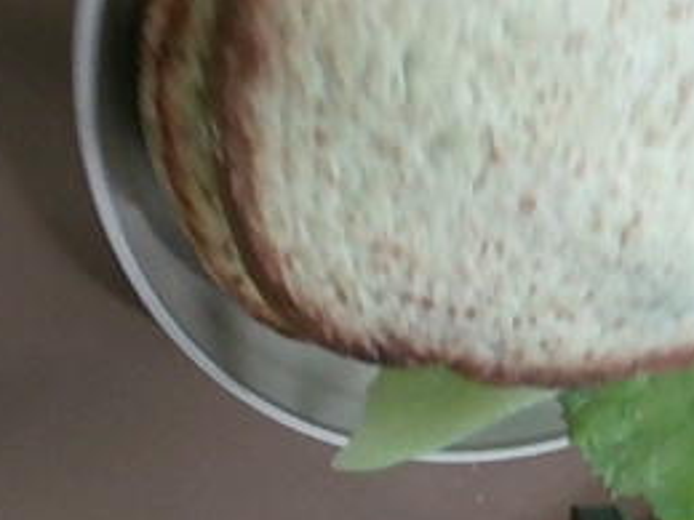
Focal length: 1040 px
Distance to pixel column 44, row 188 exceeds distance to pixel column 615, row 364 by how much?
=> 5.4 centimetres, approximately.
Compute the depth of pixel column 116, row 321 in camera coordinates.
=> About 24.8 centimetres.
Pixel column 468, row 518 or pixel column 673, row 209, farther from camera?
=> Pixel column 468, row 518 is more distant.
what is distance between the brown-crusted top slice at pixel column 591, row 102 and pixel column 615, row 364
=> I'd say 4.8 centimetres.
Using depth, how far is pixel column 673, row 209 from pixel column 609, row 97?
=> Just about 2.3 centimetres.
What depth does the camera see pixel column 609, row 97 at?
=> About 14.6 centimetres from the camera.
